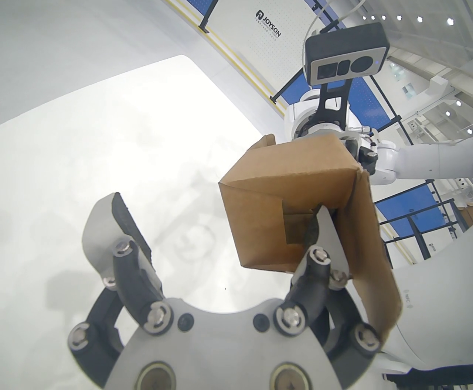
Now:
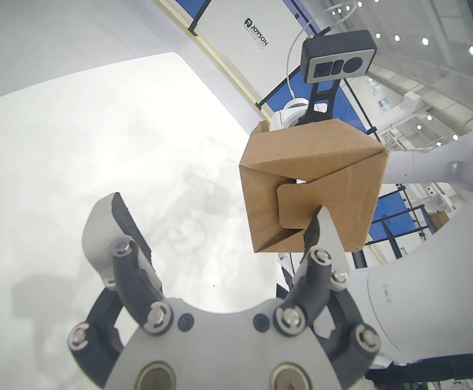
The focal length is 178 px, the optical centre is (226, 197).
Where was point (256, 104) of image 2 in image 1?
[271, 97]
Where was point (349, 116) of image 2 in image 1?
[371, 105]
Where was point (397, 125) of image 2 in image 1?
[424, 112]
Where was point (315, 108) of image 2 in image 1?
[327, 106]
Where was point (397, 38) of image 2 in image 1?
[419, 19]
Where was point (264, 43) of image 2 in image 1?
[277, 34]
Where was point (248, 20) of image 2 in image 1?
[259, 12]
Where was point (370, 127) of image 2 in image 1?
[394, 116]
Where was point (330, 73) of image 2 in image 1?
[336, 74]
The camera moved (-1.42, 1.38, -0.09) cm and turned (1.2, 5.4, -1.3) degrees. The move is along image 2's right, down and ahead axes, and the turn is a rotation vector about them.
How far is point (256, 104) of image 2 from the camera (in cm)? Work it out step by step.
Match in image 1: (271, 97)
Lens distortion: small
With the camera's turn undone = (271, 97) rotated by (-1.2, -5.4, 1.3) degrees = (255, 105)
Shift in x = 255 - 256 = -1 px, too small to triangulate
Depth ≈ 279.6 cm
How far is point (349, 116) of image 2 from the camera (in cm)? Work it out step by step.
Match in image 1: (371, 105)
Lens distortion: too large to triangulate
Depth ≈ 256.9 cm
